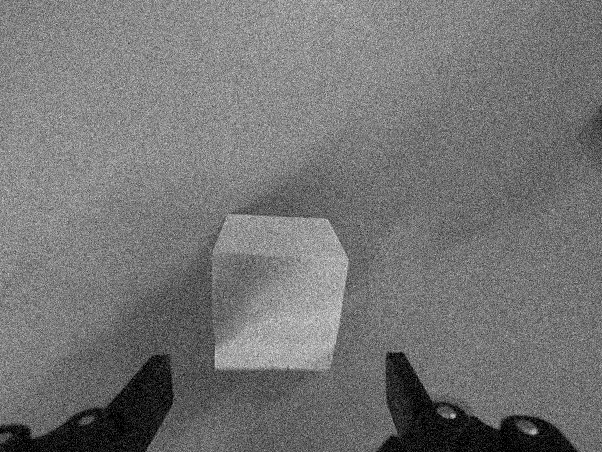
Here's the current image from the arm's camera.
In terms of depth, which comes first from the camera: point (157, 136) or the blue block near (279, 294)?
the blue block near (279, 294)

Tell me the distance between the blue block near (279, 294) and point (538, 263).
about 19.0 centimeters

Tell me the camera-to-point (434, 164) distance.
about 21.6 centimeters

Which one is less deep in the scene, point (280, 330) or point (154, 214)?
point (280, 330)

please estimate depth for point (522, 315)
about 25.6 centimeters

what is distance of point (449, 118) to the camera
about 20.8 centimeters

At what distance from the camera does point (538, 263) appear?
about 24.4 centimeters

